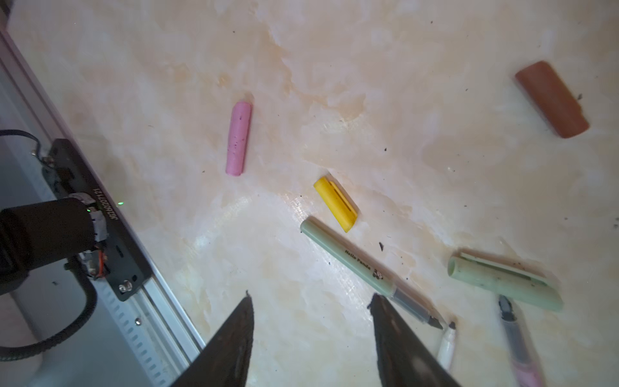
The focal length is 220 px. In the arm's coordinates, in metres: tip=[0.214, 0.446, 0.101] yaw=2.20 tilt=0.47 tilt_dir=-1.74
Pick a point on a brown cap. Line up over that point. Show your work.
Brown cap: at (550, 99)
Going straight down, the gripper lands at: (344, 237)
Gap right in the picture ≈ 0.111 m
Gap up in the picture ≈ 0.089 m
Picture right, in the arm's axes = (cos(yaw), sin(yaw)) = (cos(2.20), sin(2.20)) = (-0.589, 0.808)
Picture up, in the arm's axes = (-sin(yaw), cos(yaw)) = (-0.808, -0.589)
Move = gap right × picture right + gap up × picture up = 0.111 × (-0.589, 0.808) + 0.089 × (-0.808, -0.589) = (-0.137, 0.037) m
Target = tip + move = (0.214, 0.446) + (-0.137, 0.037) = (0.077, 0.483) m
Length of the move = √((-0.137)² + 0.037²) = 0.142 m
Lined up already (within 0.02 m)? 0.142 ≥ 0.02, so no
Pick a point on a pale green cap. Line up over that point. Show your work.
Pale green cap: at (502, 281)
Going straight down, the gripper lands at: (344, 237)
Gap right in the picture ≈ 0.100 m
Gap up in the picture ≈ -0.011 m
Picture right, in the arm's axes = (cos(yaw), sin(yaw)) = (cos(2.20), sin(2.20)) = (-0.589, 0.808)
Picture up, in the arm's axes = (-sin(yaw), cos(yaw)) = (-0.808, -0.589)
Move = gap right × picture right + gap up × picture up = 0.100 × (-0.589, 0.808) + (-0.011) × (-0.808, -0.589) = (-0.050, 0.087) m
Target = tip + move = (0.214, 0.446) + (-0.050, 0.087) = (0.164, 0.533) m
Length of the move = √((-0.050)² + 0.087²) = 0.100 m
Lined up already (within 0.02 m)? 0.100 ≥ 0.02, so no
